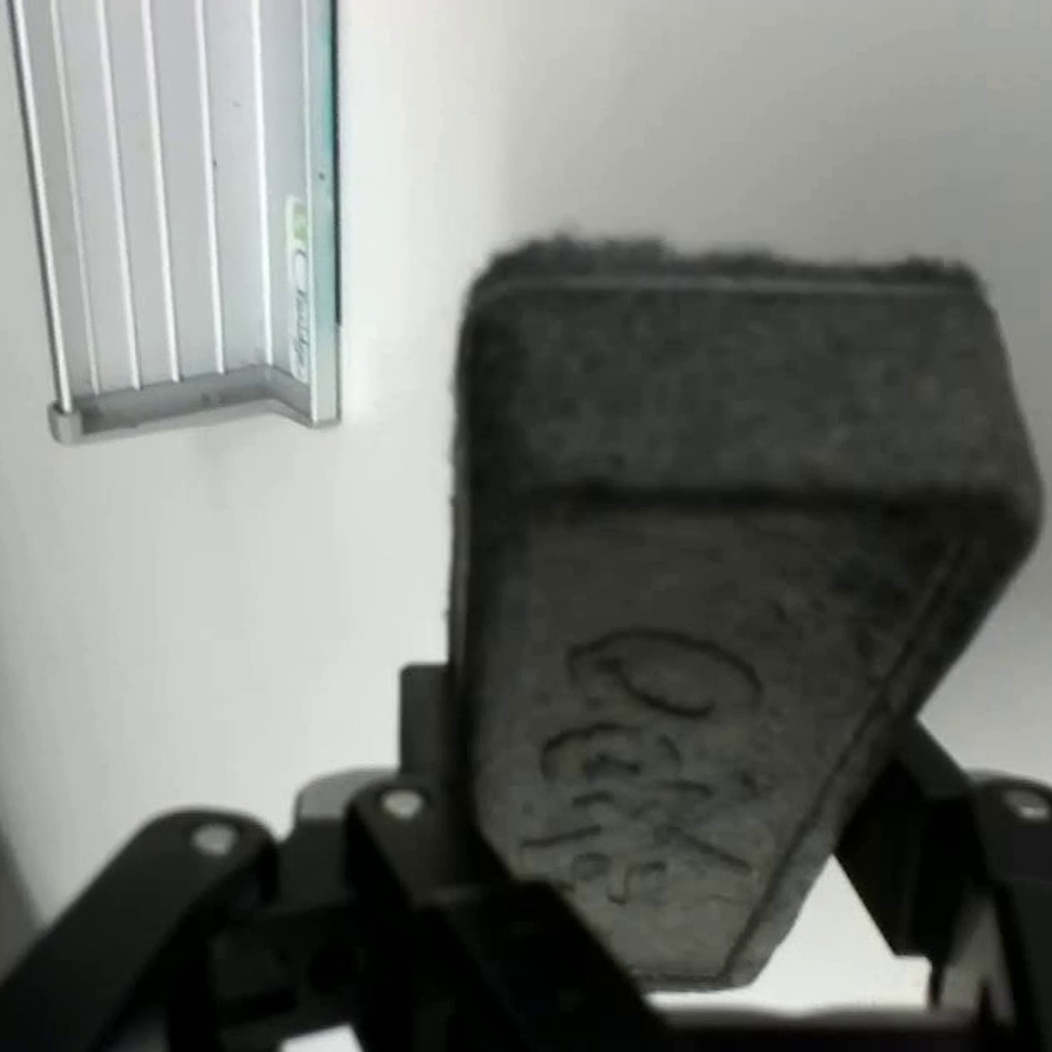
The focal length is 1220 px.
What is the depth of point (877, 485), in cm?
9.6
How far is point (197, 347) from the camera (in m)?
0.346
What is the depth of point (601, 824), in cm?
14.2
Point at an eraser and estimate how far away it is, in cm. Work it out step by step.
Pixel: (741, 390)
Edge pixels: (450, 611), (980, 622)
Size in the image = sqrt((980 - 450)^2 + (622 - 611)^2) = 530 px
Real size ≈ 4.7 cm
Depth = focal length * real size / size in the image = 1220 * 4.7 / 530 = 10.8 cm
